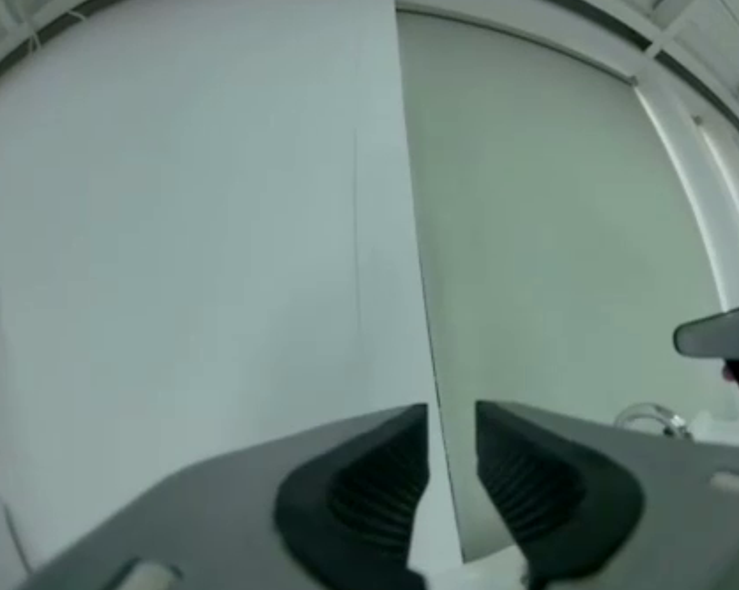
- Say the depth of the point at 324,96.
(A) 20.2 in
(B) 9.9 in
- (A) 20.2 in
- How far is the point at 464,511 from me, looking through this camera?
(A) 17.5 in
(B) 8.7 in
- (A) 17.5 in
- At what distance from the camera does the point at 213,288 appear?
(A) 17.0 in
(B) 29.2 in
- (A) 17.0 in
